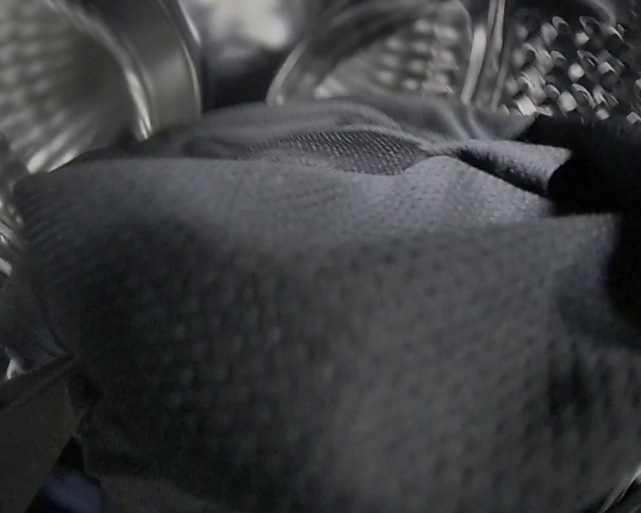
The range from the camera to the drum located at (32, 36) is 0.11 metres.
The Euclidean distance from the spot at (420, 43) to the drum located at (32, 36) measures 0.29 metres.
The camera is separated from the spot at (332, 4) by 0.16 metres.
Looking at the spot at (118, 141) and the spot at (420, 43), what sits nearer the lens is the spot at (118, 141).
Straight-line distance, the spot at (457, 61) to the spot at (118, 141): 0.30 metres.
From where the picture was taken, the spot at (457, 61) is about 0.26 metres away.
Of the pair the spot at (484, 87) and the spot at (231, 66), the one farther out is the spot at (484, 87).
